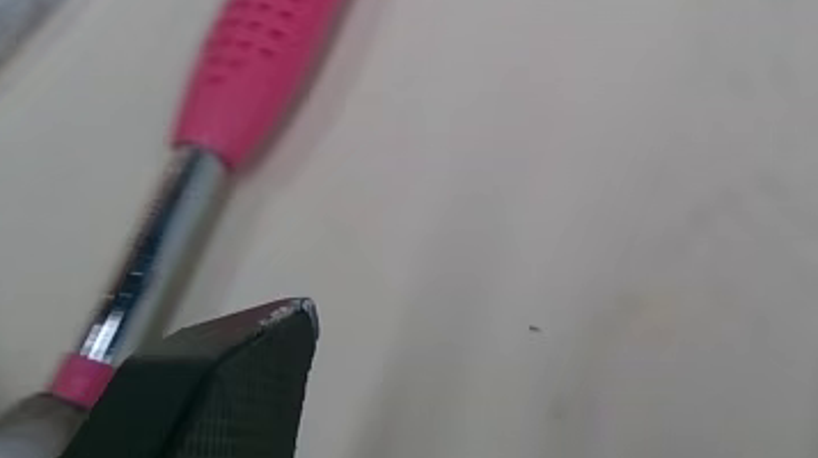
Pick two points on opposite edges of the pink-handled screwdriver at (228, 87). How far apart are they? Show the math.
Actual size ≈ 1.9 cm
Endpoints: (193, 70), (283, 115)
Apparent size = sqrt((283 - 193)^2 + (115 - 70)^2) = 101 px
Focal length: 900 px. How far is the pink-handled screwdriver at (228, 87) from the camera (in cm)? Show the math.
Distance from the camera = focal length * actual size / apparent size = 900 * 1.9 / 101 = 16.9 cm
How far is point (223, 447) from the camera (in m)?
0.073
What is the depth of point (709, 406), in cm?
15.6
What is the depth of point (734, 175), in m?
0.176
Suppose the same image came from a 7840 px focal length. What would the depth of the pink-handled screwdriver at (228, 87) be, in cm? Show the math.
Distance from the camera = focal length * actual size / apparent size = 7840 * 1.9 / 101 = 147.5 cm
